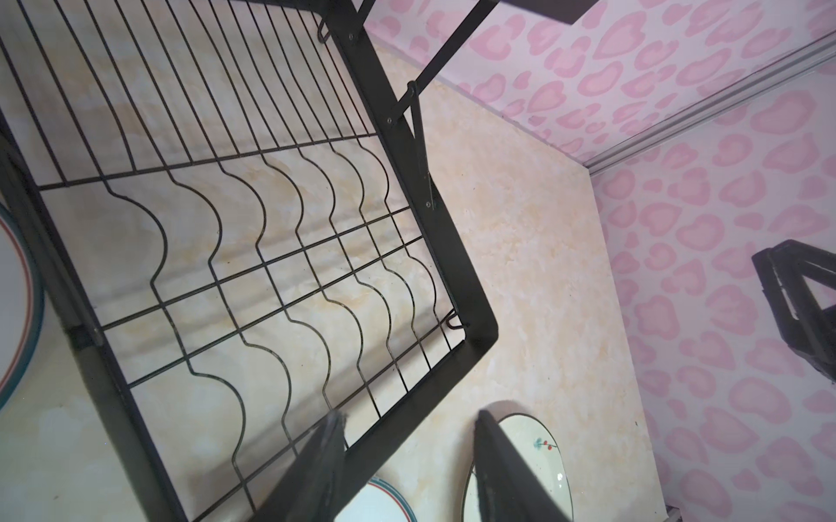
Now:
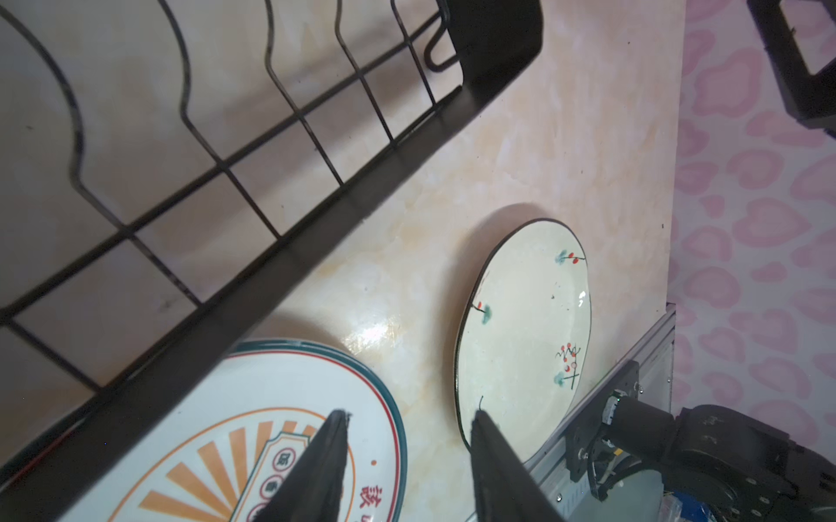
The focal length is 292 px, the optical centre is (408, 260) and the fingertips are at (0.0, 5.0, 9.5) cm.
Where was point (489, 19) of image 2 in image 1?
[475, 317]
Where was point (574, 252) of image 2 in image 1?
[547, 440]
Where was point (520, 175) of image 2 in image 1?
[502, 381]
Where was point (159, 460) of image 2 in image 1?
out of view
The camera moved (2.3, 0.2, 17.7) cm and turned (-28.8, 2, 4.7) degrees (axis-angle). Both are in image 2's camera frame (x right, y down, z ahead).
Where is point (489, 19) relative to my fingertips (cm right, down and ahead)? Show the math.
Same point in image 1: (475, 317)
Lens distortion: small, but non-square pixels can throw off triangulation
Depth ≈ 14.6 cm
Right of the camera ≈ 4.0 cm
Down from the camera ≈ -11.3 cm
Offset = (right, down, depth) - fingertips = (4.0, -11.3, 14.6) - (0.0, 5.0, 9.5) = (4.0, -16.3, 5.1) cm
Is that point where the fingertips would close? no
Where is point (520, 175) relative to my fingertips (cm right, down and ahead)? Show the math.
Same point in image 1: (502, 381)
Lens distortion: small, but non-square pixels can throw off triangulation
Depth ≈ 24.9 cm
Right of the camera ≈ 9.5 cm
Down from the camera ≈ -6.8 cm
Offset = (right, down, depth) - fingertips = (9.5, -6.8, 24.9) - (0.0, 5.0, 9.5) = (9.5, -11.8, 15.4) cm
Is that point where the fingertips would close? no
